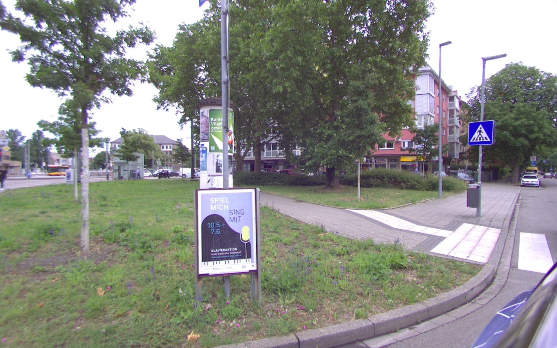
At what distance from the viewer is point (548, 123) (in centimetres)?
3575

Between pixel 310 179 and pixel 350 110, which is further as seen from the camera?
pixel 310 179

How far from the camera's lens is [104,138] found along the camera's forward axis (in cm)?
1317

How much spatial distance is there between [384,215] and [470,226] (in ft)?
7.44

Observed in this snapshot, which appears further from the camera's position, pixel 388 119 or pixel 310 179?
pixel 310 179

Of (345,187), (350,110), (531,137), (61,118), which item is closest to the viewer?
(61,118)

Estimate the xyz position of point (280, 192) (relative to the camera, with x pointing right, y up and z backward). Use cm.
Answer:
(35, -133, -1786)

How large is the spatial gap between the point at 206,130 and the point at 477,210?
1087cm

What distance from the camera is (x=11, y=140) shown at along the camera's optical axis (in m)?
25.8

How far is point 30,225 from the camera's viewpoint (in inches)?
282

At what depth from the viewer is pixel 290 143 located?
28172 mm

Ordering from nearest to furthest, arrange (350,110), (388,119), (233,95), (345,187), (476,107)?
(233,95)
(350,110)
(388,119)
(345,187)
(476,107)

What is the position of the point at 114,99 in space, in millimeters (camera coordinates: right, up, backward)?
(-2801, 1196, -5031)

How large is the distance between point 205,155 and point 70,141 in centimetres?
646

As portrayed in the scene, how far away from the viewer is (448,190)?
2048 centimetres

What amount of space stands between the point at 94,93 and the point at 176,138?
36557 millimetres

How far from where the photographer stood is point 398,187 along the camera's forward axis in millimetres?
21613

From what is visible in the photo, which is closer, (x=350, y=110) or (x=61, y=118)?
(x=61, y=118)

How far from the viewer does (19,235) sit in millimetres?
6050

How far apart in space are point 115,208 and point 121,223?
17.0 ft

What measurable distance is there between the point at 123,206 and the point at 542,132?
46.1 m

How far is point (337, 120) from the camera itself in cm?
1751

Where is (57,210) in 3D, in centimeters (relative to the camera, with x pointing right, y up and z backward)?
(-775, -137, -1024)
